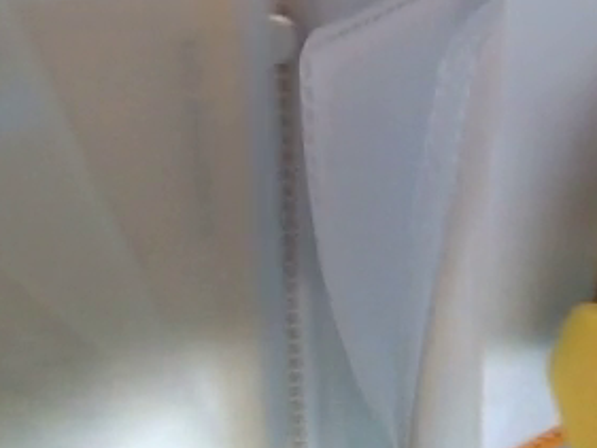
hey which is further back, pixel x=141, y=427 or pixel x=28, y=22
pixel x=141, y=427
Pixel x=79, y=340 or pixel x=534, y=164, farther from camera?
pixel x=534, y=164
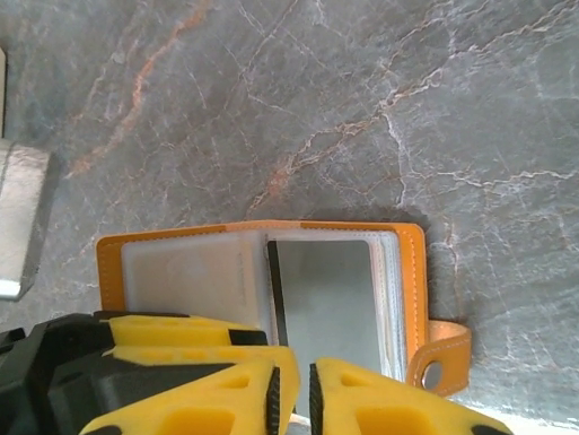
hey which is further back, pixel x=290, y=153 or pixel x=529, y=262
pixel x=290, y=153
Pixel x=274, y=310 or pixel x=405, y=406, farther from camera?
pixel x=274, y=310
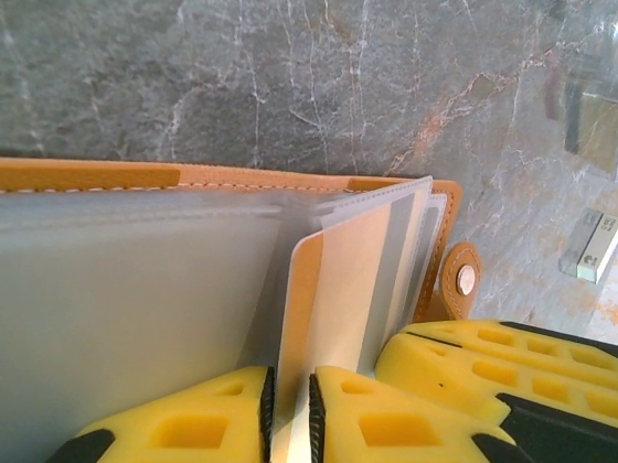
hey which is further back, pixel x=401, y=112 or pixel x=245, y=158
pixel x=401, y=112
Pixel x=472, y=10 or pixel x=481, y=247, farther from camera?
pixel x=481, y=247
